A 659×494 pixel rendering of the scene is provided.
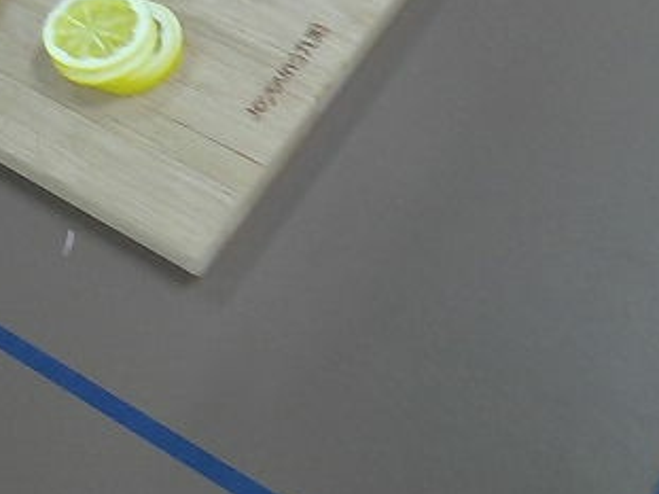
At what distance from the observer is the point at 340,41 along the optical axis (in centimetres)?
52.9

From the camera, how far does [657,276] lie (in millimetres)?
473

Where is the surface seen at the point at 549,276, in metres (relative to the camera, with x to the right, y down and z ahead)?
(0.102, 0.014, 0.475)

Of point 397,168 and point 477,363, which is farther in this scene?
point 397,168

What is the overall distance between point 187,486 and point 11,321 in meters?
0.12

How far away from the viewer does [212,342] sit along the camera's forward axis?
1.521 feet

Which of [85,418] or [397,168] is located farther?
[397,168]

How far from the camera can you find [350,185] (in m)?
0.50

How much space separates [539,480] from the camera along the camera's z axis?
0.43 m

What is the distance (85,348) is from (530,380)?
0.679 feet

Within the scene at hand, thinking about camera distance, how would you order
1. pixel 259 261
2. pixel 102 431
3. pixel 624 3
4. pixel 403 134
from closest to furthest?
pixel 102 431 → pixel 259 261 → pixel 403 134 → pixel 624 3

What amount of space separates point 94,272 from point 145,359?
5.6cm

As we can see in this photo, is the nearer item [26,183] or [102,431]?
[102,431]

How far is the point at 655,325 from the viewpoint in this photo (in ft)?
1.51

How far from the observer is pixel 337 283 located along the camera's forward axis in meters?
0.48

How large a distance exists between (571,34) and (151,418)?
0.985 ft

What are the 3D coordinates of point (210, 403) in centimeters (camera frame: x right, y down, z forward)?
(-5.5, 7.2, 44.9)

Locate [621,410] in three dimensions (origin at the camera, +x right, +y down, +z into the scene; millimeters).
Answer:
(125, 71, 443)

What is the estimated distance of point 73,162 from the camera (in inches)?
19.61

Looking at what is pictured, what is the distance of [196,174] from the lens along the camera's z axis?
1.615ft

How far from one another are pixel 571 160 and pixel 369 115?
0.10m

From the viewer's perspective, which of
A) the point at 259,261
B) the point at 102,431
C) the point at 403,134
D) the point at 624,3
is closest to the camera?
the point at 102,431

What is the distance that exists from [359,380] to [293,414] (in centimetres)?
3.4
